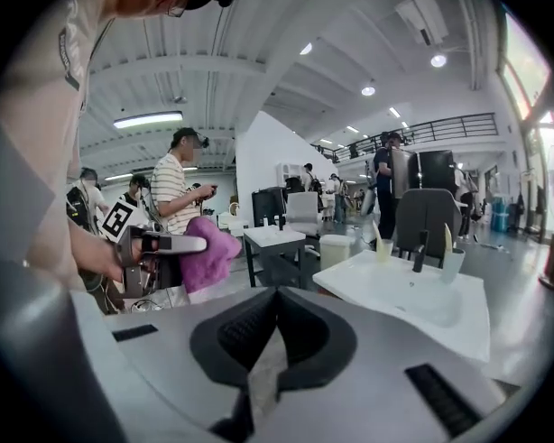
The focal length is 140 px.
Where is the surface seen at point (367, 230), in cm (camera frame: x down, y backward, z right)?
(23.9, -303.4, 226.5)

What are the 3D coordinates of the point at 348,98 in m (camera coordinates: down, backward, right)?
(-5.535, -4.387, 3.224)

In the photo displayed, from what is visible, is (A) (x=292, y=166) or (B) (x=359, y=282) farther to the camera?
(A) (x=292, y=166)

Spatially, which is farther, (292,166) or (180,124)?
(292,166)

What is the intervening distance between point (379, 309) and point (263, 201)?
2360mm

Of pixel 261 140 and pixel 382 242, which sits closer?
pixel 382 242

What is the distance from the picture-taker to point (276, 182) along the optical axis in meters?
3.71

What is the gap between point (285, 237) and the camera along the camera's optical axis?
1160 mm

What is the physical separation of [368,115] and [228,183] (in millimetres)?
6792

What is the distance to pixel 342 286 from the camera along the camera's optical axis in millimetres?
424

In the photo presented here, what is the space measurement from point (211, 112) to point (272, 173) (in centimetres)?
210.7

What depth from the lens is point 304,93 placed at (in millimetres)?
4505

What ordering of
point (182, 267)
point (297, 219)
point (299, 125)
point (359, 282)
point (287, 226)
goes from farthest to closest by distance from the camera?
point (299, 125) > point (297, 219) > point (287, 226) > point (359, 282) > point (182, 267)

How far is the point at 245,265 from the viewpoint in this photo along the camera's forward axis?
233.5 cm

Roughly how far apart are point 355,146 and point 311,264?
6.67 m

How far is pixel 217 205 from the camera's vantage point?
4.74 metres

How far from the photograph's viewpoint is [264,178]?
349.7 cm

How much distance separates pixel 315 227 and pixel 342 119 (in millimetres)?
6981

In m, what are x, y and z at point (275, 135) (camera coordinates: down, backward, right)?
(-2.513, -3.590, -0.048)

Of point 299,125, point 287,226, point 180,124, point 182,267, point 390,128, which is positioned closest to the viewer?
point 182,267

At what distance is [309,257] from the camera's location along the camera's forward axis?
1.76 m

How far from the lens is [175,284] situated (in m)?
0.21

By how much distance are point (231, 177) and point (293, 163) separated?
2.45m
